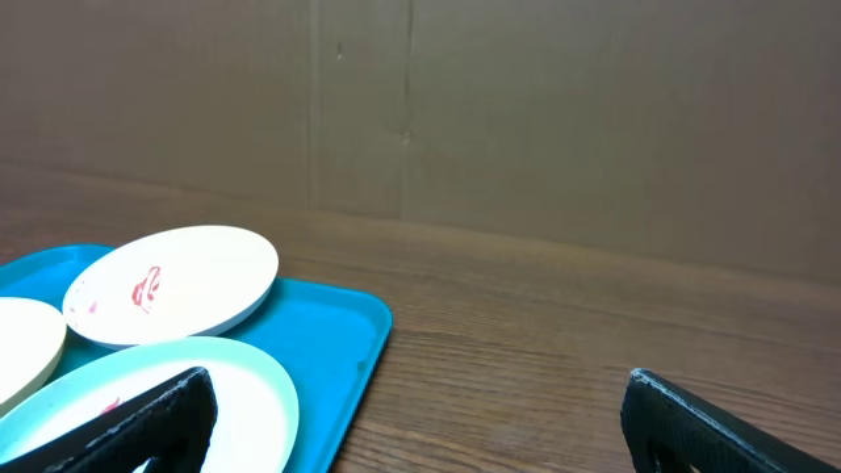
Need the vertical delta between the gripper's pointing axis and the light blue plate seen at (251, 410) in end-effector coordinates. In cm, please. Format: JSON Count up as positive. Answer: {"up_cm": -17.0}
What forward distance along the gripper's axis separates the fingertips from the white plate seen at (170, 279) in cm? Format: JSON Answer: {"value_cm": 30.6}
Which way is the light blue plate seen at (251, 410), left or right of the gripper jaws? Format: JSON Answer: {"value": "left"}
Sideways distance, fingertips to the teal tray seen at (334, 344) in cm? Format: JSON Use signs: + is right. Answer: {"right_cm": -7.5}
how far ahead along the gripper direction is the light blue plate seen at (251, 410)
In cm, please. Format: JSON Answer: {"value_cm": 15.2}
How far ahead, along the approach direction, is the teal tray seen at (334, 344) from the gripper fingers in cm? Format: JSON Answer: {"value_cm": 23.1}
